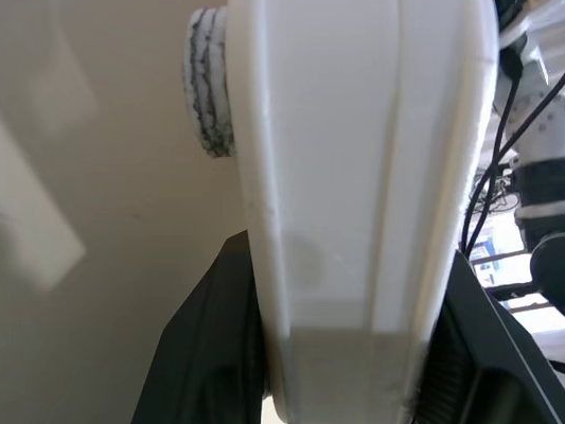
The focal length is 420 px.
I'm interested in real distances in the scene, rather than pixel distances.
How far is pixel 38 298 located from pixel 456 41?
3.03 inches

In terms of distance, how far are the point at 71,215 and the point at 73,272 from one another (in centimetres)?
1.1

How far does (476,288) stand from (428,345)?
0.041ft

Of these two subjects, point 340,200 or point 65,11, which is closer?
point 340,200

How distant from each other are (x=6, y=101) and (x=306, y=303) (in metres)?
0.062

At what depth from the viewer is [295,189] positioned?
5.7 centimetres

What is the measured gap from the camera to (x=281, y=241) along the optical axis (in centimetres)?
5.8

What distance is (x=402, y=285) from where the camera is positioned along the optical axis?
0.192 ft

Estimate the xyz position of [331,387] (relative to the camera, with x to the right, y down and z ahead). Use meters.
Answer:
(0.008, 0.029, 0.069)

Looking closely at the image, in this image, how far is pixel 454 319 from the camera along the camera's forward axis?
0.061 metres

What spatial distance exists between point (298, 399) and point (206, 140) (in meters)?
0.046

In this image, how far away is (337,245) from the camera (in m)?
0.058

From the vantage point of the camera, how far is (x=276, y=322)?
0.063m

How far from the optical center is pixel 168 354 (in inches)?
2.40

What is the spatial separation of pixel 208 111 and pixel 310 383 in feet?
0.151

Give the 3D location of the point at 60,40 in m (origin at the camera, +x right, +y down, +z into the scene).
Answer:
(-0.044, -0.034, 0.084)

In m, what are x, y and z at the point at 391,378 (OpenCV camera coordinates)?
(0.017, 0.027, 0.066)

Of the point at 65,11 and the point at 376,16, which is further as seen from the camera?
the point at 65,11

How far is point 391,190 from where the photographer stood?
5.7 cm

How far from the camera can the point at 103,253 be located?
82mm
